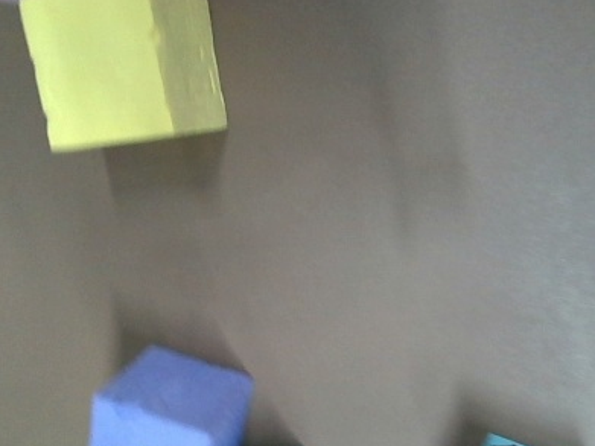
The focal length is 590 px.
[INFO] purple block pixel: (171, 434)
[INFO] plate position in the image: No plate visible
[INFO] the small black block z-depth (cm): Not found
[INFO] camera-to-point (230, 58) distance (cm): 29.3
